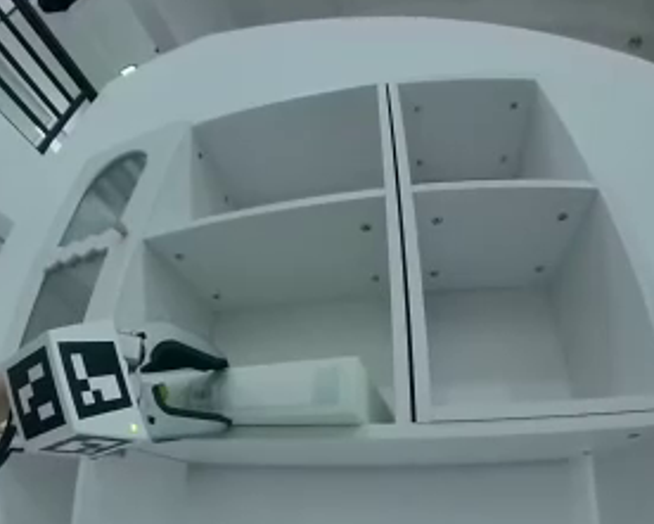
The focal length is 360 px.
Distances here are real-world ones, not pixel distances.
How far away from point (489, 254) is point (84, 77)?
2.940 metres

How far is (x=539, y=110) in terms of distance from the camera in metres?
0.611

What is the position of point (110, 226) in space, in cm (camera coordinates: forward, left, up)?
(60.6, 38.2, 7.9)

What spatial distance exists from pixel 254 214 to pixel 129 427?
365 mm

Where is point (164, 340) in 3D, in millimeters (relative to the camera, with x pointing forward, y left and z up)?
(317, 153, -67)

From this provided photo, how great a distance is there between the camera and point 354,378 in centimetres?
31.2

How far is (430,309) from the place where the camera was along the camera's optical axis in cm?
63.5

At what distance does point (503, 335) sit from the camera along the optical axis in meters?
0.573

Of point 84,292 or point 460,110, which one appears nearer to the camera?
point 84,292

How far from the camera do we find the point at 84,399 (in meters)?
0.192

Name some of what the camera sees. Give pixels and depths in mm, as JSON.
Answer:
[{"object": "shelf", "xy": [531, 435], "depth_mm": 271}]

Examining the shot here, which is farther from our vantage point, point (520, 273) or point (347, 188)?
point (347, 188)

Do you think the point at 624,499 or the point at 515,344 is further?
the point at 515,344

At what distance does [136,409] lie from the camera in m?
0.228

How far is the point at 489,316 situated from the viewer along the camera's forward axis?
600mm

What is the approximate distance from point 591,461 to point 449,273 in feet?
1.279

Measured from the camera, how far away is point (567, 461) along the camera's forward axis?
1.389ft

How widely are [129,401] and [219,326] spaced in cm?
49.3
